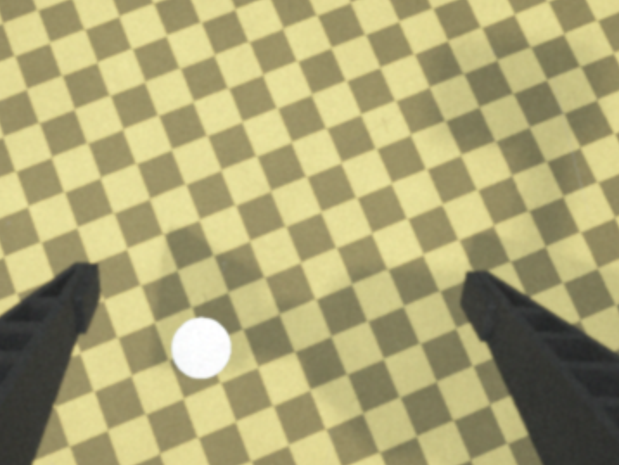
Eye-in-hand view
### What's the range from the camera to pixel 114,441?
~196 mm

### Tell me the distance between the camera and pixel 108,265.
~200 mm

### Please estimate how far the coin near 201,348 lies from pixel 108,265.
~42 mm

### So how far away from us is pixel 113,68 in this picture?
~205 mm

### Say the depth of the coin near 201,348.
~199 mm

### i need the depth for pixel 329,135
~211 mm

### Kindly provide the distance between pixel 114,441 and pixel 113,68.
~127 mm

### What depth would a depth sensor at the camera report for pixel 140,185?
~203 mm

